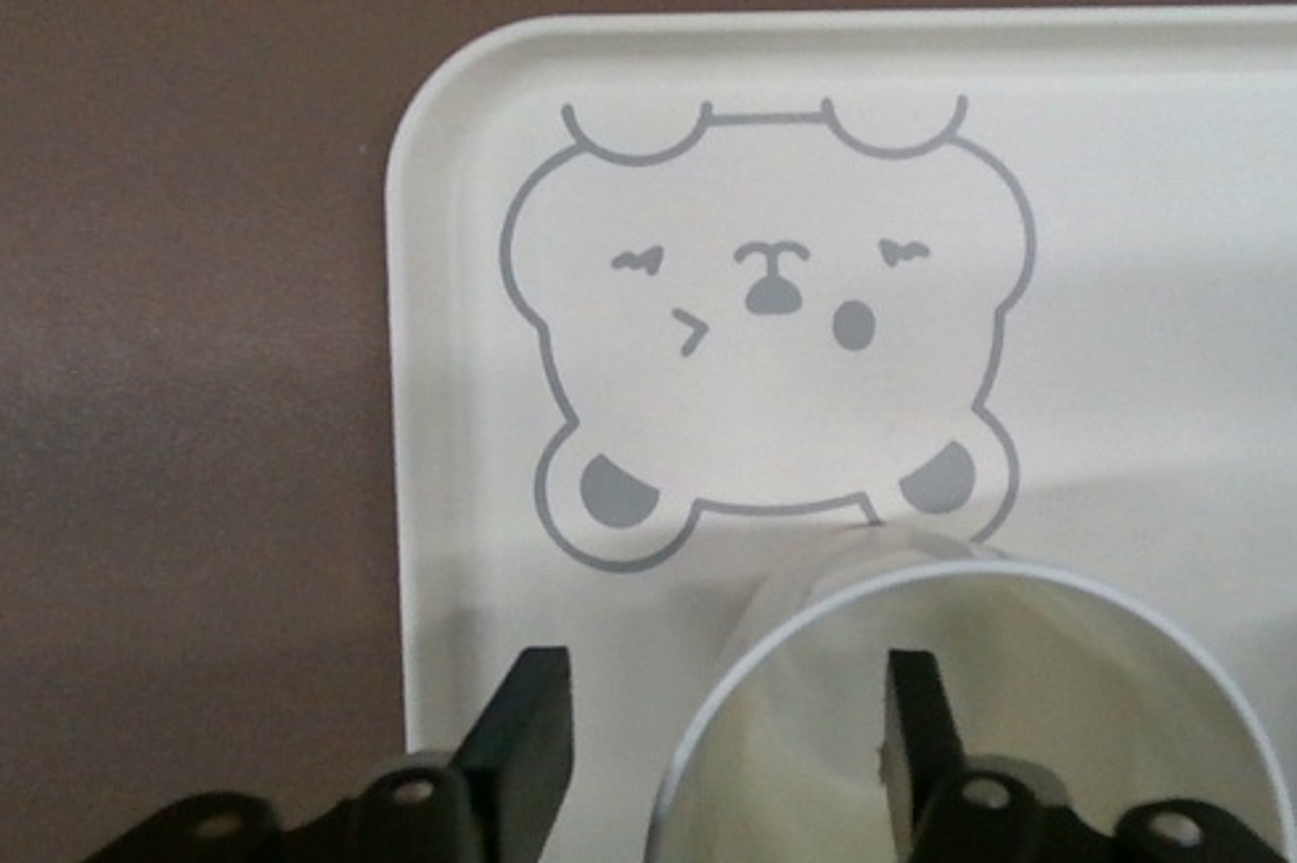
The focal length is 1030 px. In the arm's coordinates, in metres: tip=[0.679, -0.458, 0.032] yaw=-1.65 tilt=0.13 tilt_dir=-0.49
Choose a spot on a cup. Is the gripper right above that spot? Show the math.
Cup: at (771, 856)
Going straight down, the gripper lands at: (724, 738)
Gap right in the image ≈ 0.007 m
Gap up in the image ≈ -0.026 m
Image right, in the arm's axes = (cos(yaw), sin(yaw)) = (cos(-1.65), sin(-1.65)) = (-0.079, -0.997)
Image up, in the arm's axes = (-sin(yaw), cos(yaw)) = (0.997, -0.079)
Move = gap right · image right + gap up · image up = 0.007 · (-0.079, -0.997) + (-0.026) · (0.997, -0.079) = (-0.026, -0.005) m
Target = tip + move = (0.679, -0.458) + (-0.026, -0.005) = (0.653, -0.463) m
Distance to move = √((-0.026)² + (-0.005)²) = 0.026 m
Lined up (within 0.02 m)? 0.026 ≥ 0.02, so no
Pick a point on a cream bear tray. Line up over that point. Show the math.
Cream bear tray: at (1224, 313)
Going straight down, the gripper lands at: (724, 738)
Gap right in the image ≈ 0.100 m
Gap up in the image ≈ 0.069 m
Image right, in the arm's axes = (cos(yaw), sin(yaw)) = (cos(-1.65), sin(-1.65)) = (-0.079, -0.997)
Image up, in the arm's axes = (-sin(yaw), cos(yaw)) = (0.997, -0.079)
Move = gap right · image right + gap up · image up = 0.100 · (-0.079, -0.997) + 0.069 · (0.997, -0.079) = (0.061, -0.105) m
Target = tip + move = (0.679, -0.458) + (0.061, -0.105) = (0.740, -0.563) m
Distance to move = √(0.061² + (-0.105)²) = 0.121 m
Lined up before moving (within 0.02 m)? 0.121 ≥ 0.02, so no
